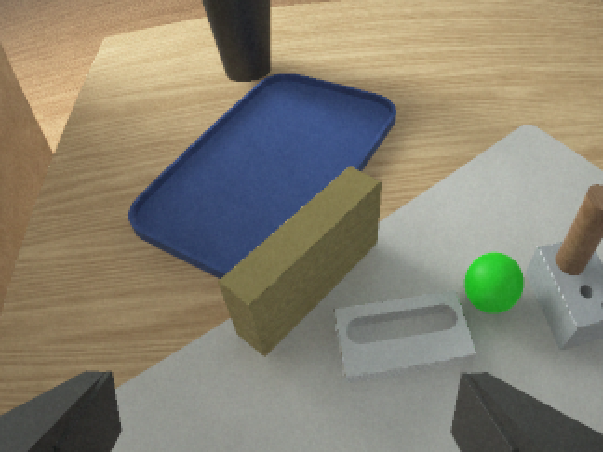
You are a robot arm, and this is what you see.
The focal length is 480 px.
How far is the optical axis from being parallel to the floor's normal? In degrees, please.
41
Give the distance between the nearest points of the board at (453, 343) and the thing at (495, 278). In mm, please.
6
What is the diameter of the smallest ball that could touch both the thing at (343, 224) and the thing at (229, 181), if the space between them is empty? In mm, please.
7
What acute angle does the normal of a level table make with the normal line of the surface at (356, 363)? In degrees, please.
1
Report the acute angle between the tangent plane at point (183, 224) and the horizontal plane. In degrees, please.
0
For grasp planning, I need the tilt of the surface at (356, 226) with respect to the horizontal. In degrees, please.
90
